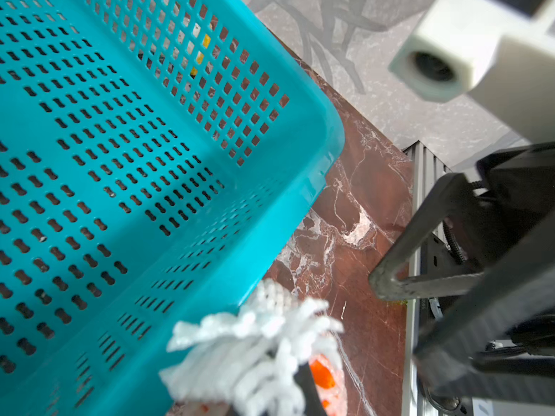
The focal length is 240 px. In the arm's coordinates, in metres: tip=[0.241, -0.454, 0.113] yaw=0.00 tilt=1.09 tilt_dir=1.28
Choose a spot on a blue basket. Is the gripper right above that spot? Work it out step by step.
Blue basket: pixel (140, 136)
Where the gripper would land: (212, 347)
Error right in the picture: about -0.083 m
Error up in the picture: about 0.144 m
Picture right, in the arm's axes = (cos(yaw), sin(yaw)) = (cos(0.00), sin(0.00)) = (1.000, 0.000)
Picture up, in the arm's axes = (-sin(yaw), cos(yaw)) = (0.000, 1.000)
Move = error right * picture right + error up * picture up = -0.083 * (1.000, 0.000) + 0.144 * (0.000, 1.000) = (-0.083, 0.144) m
Target = tip + move = (0.241, -0.454) + (-0.083, 0.144) = (0.158, -0.310) m
Length of the move = sqrt((-0.083)^2 + 0.144^2) = 0.166 m
Lined up (within 0.02 m)? 0.166 >= 0.02, so no
